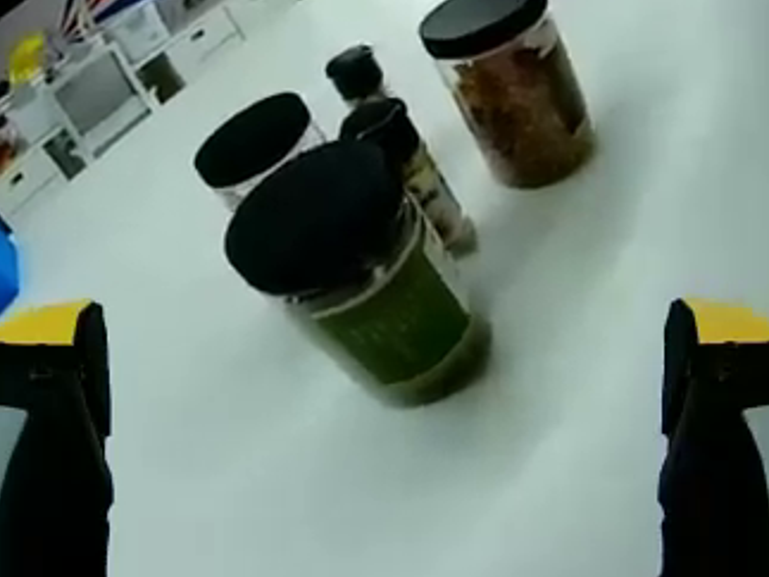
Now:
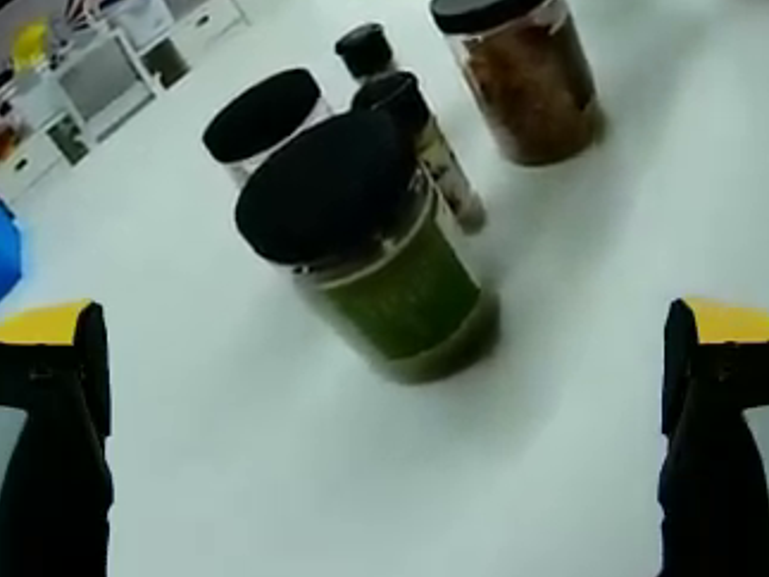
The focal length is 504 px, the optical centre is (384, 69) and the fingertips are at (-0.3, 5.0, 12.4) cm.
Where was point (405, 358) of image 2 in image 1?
[398, 383]
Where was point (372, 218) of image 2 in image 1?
[361, 246]
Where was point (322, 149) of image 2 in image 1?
[310, 178]
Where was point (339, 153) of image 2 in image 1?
[327, 183]
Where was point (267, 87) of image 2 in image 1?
[257, 111]
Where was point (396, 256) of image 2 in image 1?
[385, 284]
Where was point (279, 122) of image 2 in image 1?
[270, 147]
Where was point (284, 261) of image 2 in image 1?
[274, 292]
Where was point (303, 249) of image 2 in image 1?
[292, 279]
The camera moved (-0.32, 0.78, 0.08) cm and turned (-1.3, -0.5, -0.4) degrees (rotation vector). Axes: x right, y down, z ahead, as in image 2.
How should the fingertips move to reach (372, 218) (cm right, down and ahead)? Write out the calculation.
Same point in image 1: (361, 246)
Lens distortion: too large to triangulate
Depth ~ 18.1 cm
Right of the camera ~ -0.4 cm
Down from the camera ~ 5.5 cm
From the fingertips = (right, down, depth) - fingertips = (-0.4, 5.5, 18.1) - (-0.3, 5.0, 12.4) = (-0.1, 0.5, 5.7) cm
Between the fingers? no
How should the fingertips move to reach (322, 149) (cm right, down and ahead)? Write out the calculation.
Same point in image 1: (310, 178)
Lens distortion: too large to triangulate
Depth ~ 22.6 cm
Right of the camera = (x - centre x) * depth / focal length = (322 - 384) * 22.6 / 504 = -2.8 cm
Down from the camera = (y - centre y) * depth / focal length = (149 - 69) * 22.6 / 504 = 3.6 cm
From the fingertips = (right, down, depth) - fingertips = (-2.8, 3.6, 22.6) - (-0.3, 5.0, 12.4) = (-2.5, -1.4, 10.2) cm
Between the fingers? no
